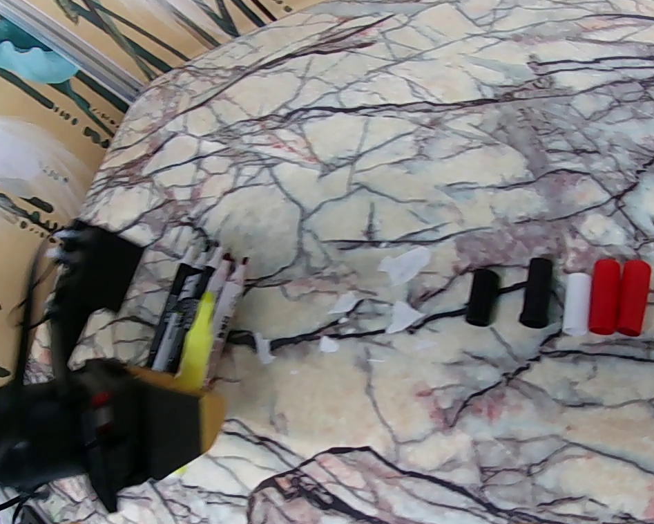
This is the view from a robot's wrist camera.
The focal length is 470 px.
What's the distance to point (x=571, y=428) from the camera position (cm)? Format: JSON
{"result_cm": 20.3}
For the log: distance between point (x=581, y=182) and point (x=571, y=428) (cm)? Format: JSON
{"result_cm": 14.8}
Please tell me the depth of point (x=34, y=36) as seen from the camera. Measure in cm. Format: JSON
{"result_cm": 64.5}
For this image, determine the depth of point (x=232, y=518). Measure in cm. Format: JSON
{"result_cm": 29.1}
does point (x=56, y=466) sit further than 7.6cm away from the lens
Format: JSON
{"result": true}
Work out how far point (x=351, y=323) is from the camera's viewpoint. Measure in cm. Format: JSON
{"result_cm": 30.8}
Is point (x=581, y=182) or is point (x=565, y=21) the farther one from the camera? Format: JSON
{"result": "point (x=565, y=21)"}
